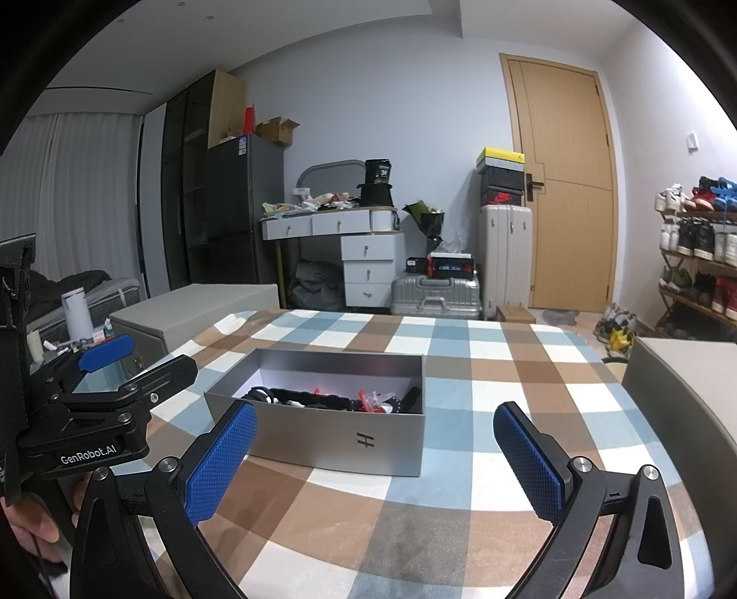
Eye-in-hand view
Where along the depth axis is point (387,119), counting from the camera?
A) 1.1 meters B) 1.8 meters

B)

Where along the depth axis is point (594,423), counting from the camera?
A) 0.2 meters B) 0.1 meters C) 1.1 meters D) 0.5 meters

A)

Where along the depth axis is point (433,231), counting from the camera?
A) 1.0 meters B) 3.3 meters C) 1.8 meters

C)

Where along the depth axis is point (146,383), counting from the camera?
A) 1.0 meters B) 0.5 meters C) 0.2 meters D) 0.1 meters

D)

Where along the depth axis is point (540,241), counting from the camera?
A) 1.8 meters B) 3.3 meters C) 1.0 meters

A)

